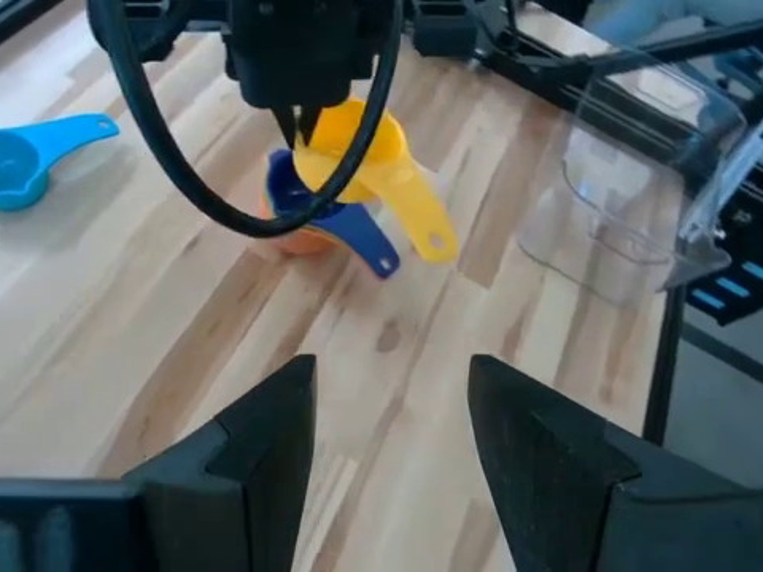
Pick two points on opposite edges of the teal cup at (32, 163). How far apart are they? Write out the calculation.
Physical size ≈ 6.5 cm
Edges: (25, 124), (39, 201)
Apparent size = √((39 - 25)² + (201 - 124)²) = 78 px
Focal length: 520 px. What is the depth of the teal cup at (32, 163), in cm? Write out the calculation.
Depth = focal length · physical size / apparent size = 520 · 6.5 / 78 = 43.3 cm
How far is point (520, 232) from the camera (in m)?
0.553
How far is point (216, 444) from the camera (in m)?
0.067
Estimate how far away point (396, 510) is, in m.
0.401
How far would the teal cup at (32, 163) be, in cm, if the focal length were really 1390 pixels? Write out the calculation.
Depth = focal length · physical size / apparent size = 1390 · 6.5 / 78 = 115.8 cm
